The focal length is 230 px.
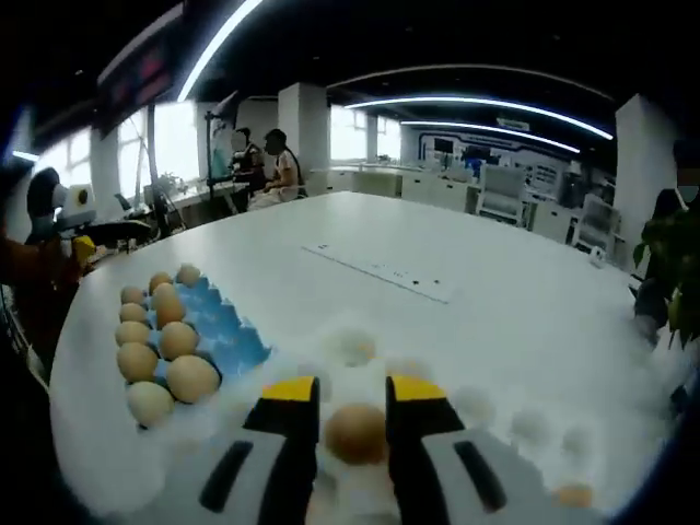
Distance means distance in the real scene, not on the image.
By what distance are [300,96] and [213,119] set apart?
2.58 m

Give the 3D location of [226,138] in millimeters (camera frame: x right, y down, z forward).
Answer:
(-967, -1010, 1353)

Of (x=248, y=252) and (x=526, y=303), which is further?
(x=248, y=252)

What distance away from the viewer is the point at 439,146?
455.0 centimetres

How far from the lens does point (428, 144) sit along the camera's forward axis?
6.38 metres

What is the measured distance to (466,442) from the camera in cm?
4.8

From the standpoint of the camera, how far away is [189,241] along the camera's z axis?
0.50 meters

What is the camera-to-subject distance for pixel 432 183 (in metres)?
2.24

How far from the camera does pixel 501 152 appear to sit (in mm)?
5390

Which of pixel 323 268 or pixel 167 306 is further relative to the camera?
pixel 323 268

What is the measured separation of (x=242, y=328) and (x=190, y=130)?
4.52 m

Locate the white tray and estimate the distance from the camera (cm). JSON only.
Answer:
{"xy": [482, 421], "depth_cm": 10.7}

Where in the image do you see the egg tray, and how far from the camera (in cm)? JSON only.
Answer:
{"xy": [223, 335], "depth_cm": 19.0}

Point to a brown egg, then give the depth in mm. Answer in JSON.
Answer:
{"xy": [357, 434], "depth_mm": 98}

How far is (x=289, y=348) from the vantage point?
0.17 meters

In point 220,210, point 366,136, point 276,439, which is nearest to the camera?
point 276,439

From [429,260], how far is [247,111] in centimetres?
495.4

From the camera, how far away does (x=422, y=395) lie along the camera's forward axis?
0.08 m

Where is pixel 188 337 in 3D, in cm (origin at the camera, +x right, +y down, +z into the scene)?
(-13.6, 5.6, 14.9)

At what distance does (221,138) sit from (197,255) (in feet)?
5.08
